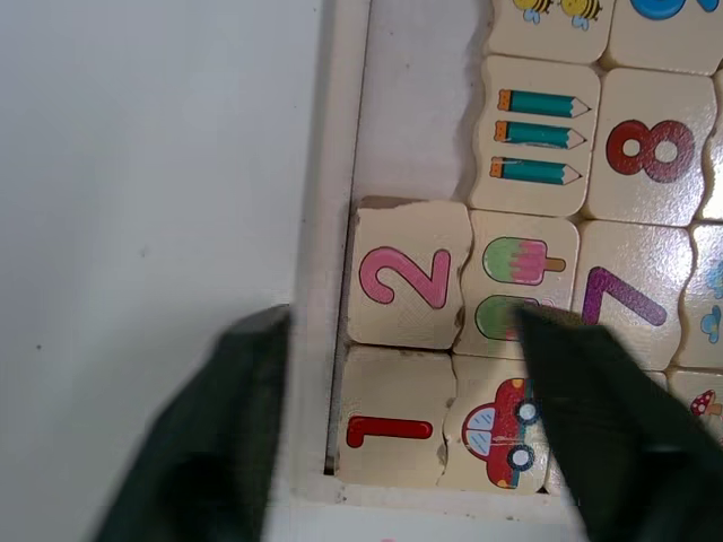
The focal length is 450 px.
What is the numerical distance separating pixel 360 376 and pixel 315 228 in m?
0.04

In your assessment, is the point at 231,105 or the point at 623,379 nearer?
the point at 623,379

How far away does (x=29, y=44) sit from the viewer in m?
0.10

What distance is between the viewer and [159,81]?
10.6 cm

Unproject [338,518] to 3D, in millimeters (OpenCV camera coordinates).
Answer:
(-6, 67, 117)

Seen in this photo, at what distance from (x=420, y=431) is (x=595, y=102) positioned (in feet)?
0.30

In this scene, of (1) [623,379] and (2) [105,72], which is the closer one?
(1) [623,379]

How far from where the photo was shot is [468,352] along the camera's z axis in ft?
0.36

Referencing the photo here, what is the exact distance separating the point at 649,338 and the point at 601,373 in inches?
2.27

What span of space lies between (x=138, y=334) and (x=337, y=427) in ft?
0.18

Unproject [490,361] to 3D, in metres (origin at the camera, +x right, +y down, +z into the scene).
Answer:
(0.032, 0.023, 0.110)

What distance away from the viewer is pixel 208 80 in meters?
0.11

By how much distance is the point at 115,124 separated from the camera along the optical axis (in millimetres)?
107

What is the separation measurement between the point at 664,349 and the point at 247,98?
12.0 cm

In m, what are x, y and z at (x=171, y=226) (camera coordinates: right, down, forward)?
(-0.047, -0.010, 0.110)

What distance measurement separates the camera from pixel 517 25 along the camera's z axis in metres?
0.10

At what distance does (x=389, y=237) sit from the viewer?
10.7cm

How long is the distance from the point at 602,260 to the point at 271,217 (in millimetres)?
82

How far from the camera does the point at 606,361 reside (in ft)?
0.22

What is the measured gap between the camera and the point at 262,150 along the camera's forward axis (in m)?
0.11

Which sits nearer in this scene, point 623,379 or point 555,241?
point 623,379
